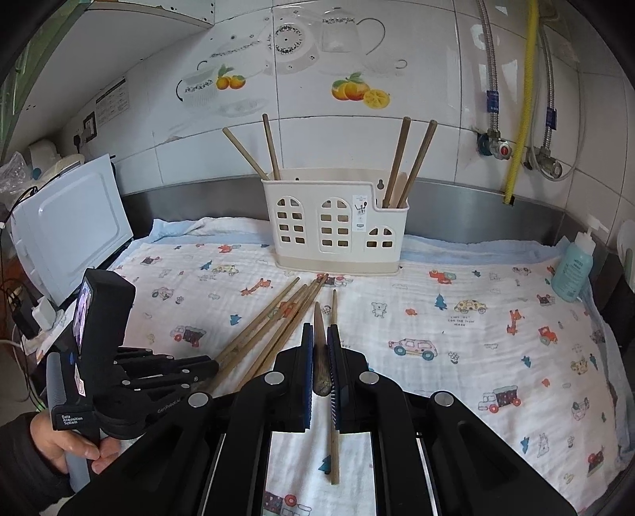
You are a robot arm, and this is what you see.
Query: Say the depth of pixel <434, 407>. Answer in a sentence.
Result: The distance from the camera to pixel <434, 407> comes out to 6.1 centimeters.
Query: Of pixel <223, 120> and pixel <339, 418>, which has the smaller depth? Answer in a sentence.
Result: Between pixel <223, 120> and pixel <339, 418>, the one closer to the camera is pixel <339, 418>.
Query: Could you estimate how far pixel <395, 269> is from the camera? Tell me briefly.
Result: The photo places pixel <395, 269> at a depth of 35.1 centimeters.
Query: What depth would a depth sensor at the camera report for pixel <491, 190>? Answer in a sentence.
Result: The estimated depth of pixel <491, 190> from the camera is 36.3 centimeters.
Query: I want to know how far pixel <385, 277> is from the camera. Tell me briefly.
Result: Measured from the camera, pixel <385, 277> is 34.9 centimeters away.
